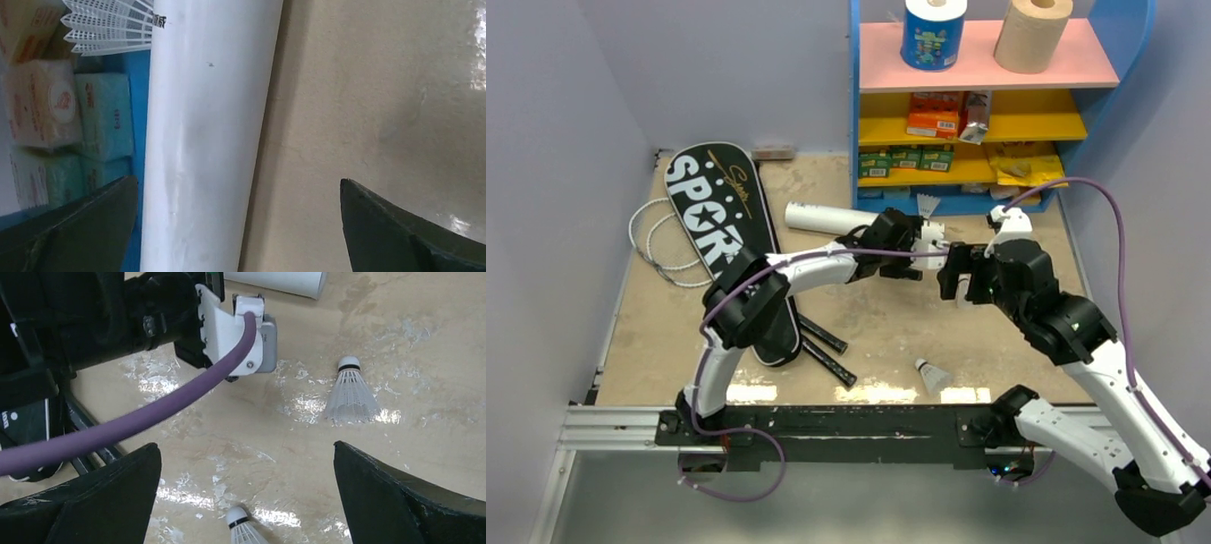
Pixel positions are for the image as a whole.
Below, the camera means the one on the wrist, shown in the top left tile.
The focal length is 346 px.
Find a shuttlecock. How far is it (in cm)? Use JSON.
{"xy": [104, 10], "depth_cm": 20.9}
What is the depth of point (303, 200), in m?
0.204
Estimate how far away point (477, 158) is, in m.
0.143
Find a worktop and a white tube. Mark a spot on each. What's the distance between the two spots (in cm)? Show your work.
Worktop: at (393, 46), depth ≈ 15.8 cm
White tube: at (207, 134), depth ≈ 16.9 cm
Gap across the image ≈ 9.6 cm
Depth gap = 16.9 - 15.8 = 1.1 cm
Straight-line distance = sqrt(gap across the image^2 + depth gap^2) = sqrt(9.6^2 + 1.1^2) = 9.7 cm
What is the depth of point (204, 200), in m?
0.181
